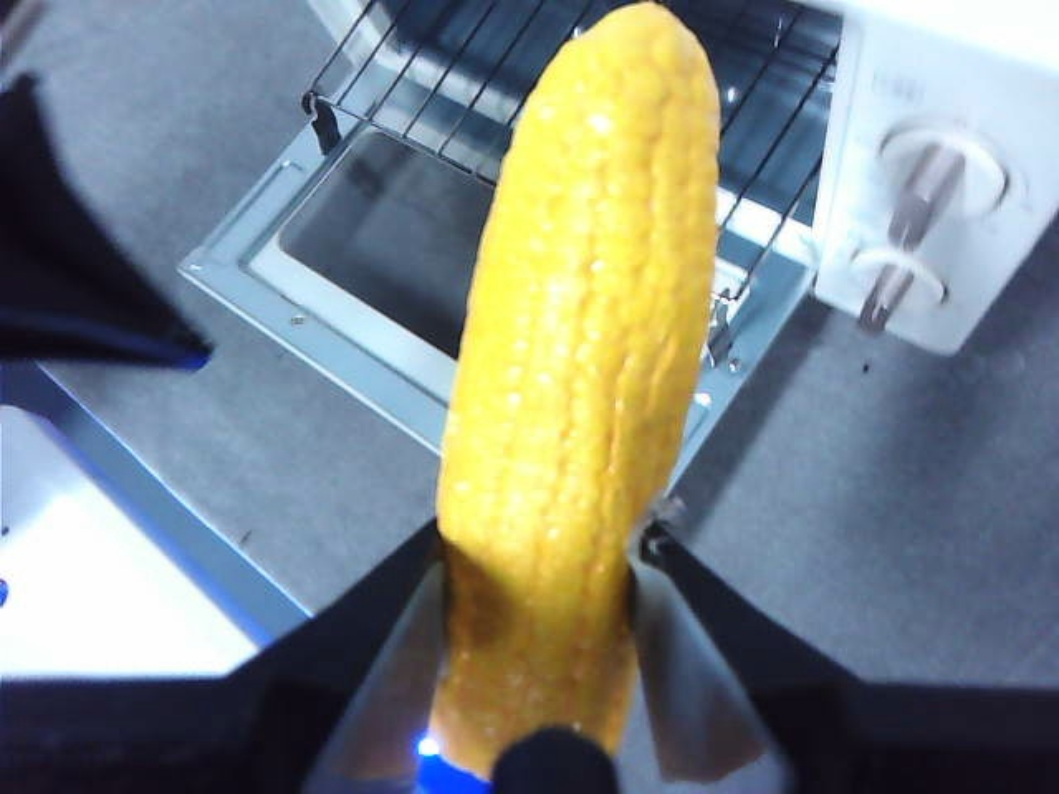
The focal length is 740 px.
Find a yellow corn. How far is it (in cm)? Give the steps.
Position in the image: (584, 348)
Edges: (457, 368), (688, 414)
Apparent size = √((688 - 457)² + (414 - 368)²) = 236 px
True size ≈ 3.7 cm
Depth = focal length × true size / apparent size = 740 × 3.7 / 236 = 11.6 cm
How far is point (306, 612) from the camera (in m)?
0.387
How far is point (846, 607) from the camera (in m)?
0.331
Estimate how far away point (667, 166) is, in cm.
10.6
